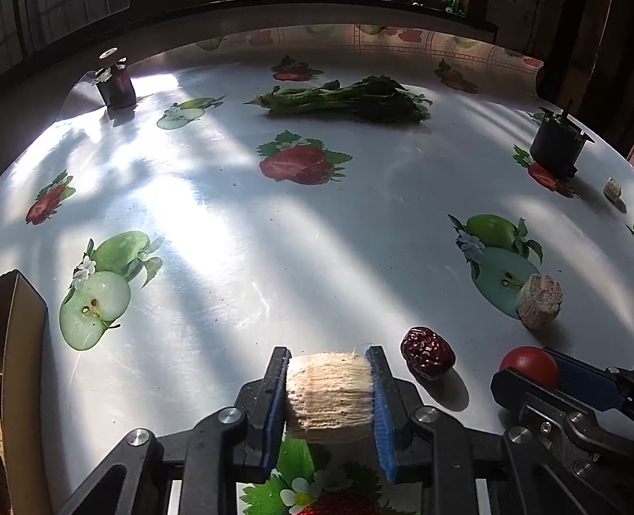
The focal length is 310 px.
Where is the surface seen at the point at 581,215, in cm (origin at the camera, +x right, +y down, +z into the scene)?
(26.0, -4.6, 22.3)

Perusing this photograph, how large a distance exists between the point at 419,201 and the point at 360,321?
110 mm

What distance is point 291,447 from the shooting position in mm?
114

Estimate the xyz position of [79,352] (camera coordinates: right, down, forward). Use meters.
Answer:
(-0.139, 0.052, 0.135)

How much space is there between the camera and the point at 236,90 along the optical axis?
36.7 centimetres

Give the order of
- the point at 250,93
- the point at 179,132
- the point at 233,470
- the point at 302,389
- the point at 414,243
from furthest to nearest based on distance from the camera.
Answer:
the point at 250,93 → the point at 179,132 → the point at 414,243 → the point at 302,389 → the point at 233,470

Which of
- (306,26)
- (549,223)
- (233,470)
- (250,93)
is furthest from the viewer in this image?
(306,26)

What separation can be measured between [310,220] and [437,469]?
165 mm

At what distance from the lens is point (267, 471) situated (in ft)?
0.208

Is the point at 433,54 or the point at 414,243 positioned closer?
the point at 414,243

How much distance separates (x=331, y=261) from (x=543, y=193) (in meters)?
0.228

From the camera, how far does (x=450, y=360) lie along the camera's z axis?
12.4 centimetres

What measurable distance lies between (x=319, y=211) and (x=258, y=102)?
0.178m

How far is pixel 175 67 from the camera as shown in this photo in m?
0.422

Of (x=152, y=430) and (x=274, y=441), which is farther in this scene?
(x=152, y=430)

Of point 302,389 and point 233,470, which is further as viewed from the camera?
point 302,389

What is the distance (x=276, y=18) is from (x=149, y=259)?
3.468 ft

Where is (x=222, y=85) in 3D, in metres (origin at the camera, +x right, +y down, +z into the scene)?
(-0.138, -0.249, 0.385)

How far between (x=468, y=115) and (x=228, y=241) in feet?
1.119

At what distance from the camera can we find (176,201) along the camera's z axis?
0.701 ft

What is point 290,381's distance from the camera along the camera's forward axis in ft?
0.320

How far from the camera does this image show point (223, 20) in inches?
31.94

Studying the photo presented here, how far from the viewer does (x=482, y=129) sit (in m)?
0.315
